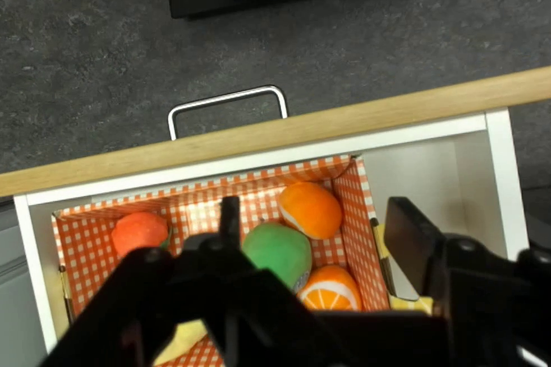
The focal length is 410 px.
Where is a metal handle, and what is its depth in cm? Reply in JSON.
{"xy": [228, 98], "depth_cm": 35.5}
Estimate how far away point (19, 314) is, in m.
0.48
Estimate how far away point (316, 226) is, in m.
0.34
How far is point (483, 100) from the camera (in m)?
0.24
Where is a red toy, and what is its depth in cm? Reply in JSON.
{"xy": [140, 231], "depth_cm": 38.9}
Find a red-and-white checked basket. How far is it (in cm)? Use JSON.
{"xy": [362, 215], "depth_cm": 29.7}
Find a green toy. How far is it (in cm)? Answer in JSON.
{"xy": [276, 252], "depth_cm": 33.7}
